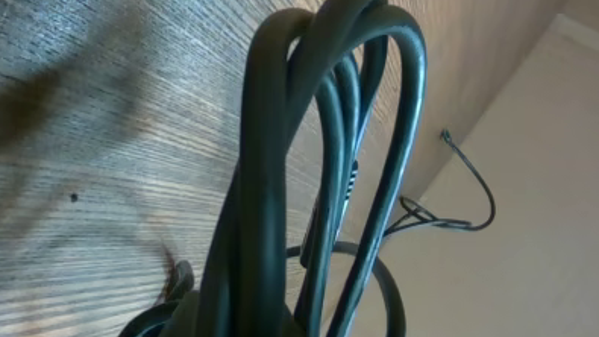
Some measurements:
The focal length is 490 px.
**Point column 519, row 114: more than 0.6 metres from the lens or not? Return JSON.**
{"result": true}

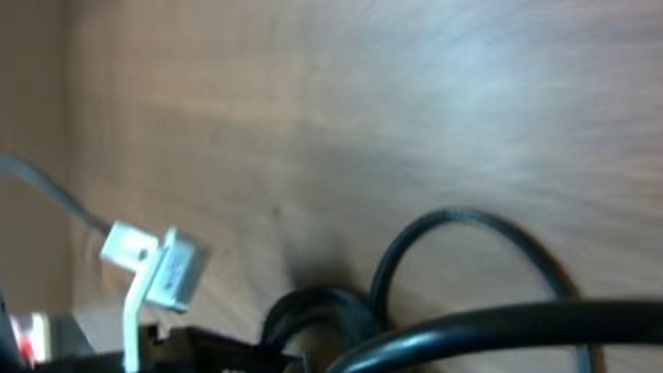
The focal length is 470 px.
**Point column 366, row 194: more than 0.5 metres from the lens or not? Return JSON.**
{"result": false}

